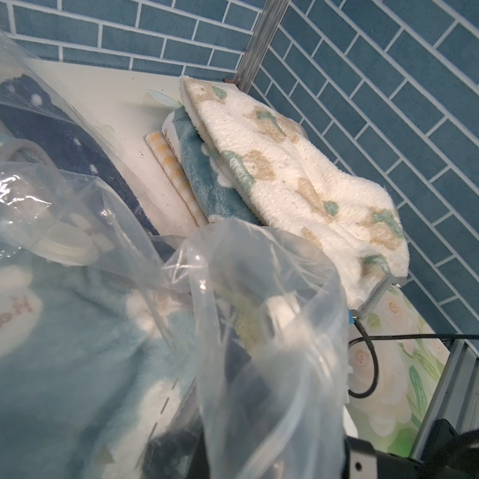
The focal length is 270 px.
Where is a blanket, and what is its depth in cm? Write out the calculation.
Pixel: (278, 148)
Endpoints: (194, 79), (396, 276)
Size in the image = sqrt((396 - 194)^2 + (276 - 79)^2) = 282 px
Actual size ≈ 34.2 cm
Depth = focal length * actual size / size in the image = 270 * 34.2 / 282 = 32.7 cm
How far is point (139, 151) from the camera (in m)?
0.385
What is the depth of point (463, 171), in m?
0.442
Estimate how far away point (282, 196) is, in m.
0.296
